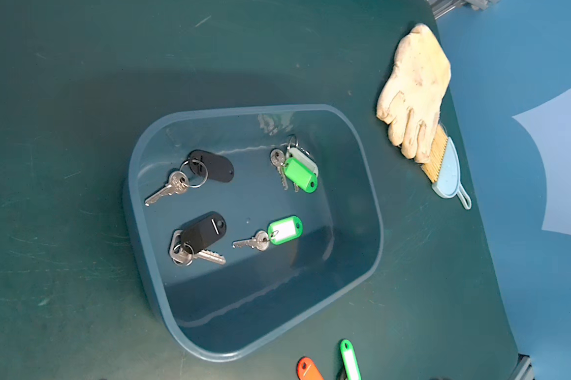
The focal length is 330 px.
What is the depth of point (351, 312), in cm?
38.8
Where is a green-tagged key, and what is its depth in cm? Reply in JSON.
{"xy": [351, 379], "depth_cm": 36.1}
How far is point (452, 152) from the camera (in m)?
0.600
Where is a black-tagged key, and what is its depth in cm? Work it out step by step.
Pixel: (216, 162)
Opposite edges: (188, 160), (233, 171)
Size in the image = sqrt((233 - 188)**2 + (171 - 160)**2) = 46 px
True size ~ 4.4 cm
Depth = focal length * true size / size in the image = 330 * 4.4 / 46 = 31.6 cm
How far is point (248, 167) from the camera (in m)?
0.329
